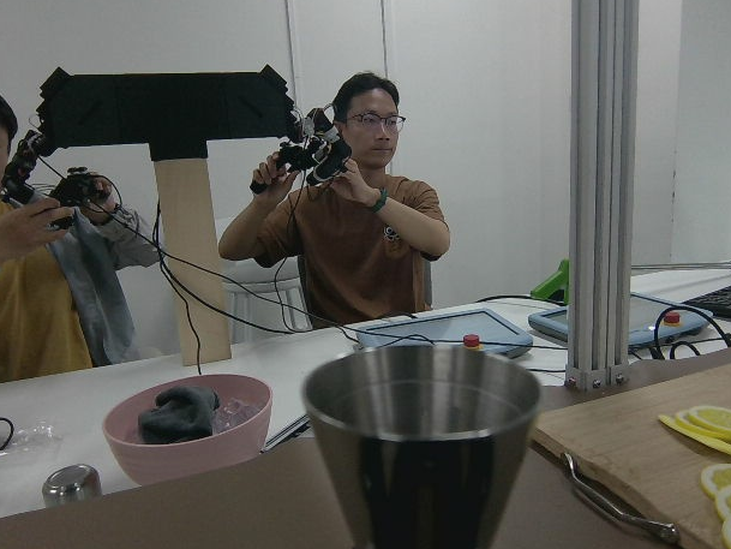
The z-distance from the camera to the spot at pixel (723, 142) is 2.35 m.
The picture puts the spot at pixel (437, 40) at a depth of 2.54 m.
The camera is separated from the spot at pixel (695, 280) by 1.41 m.
The straight-line distance between the spot at pixel (723, 142) and the spot at pixel (695, 280) is 1.30 m.
From the viewpoint of this photo, the spot at pixel (66, 344) is 1.27 m away.
The camera is separated from the spot at pixel (405, 285) by 1.62 m.
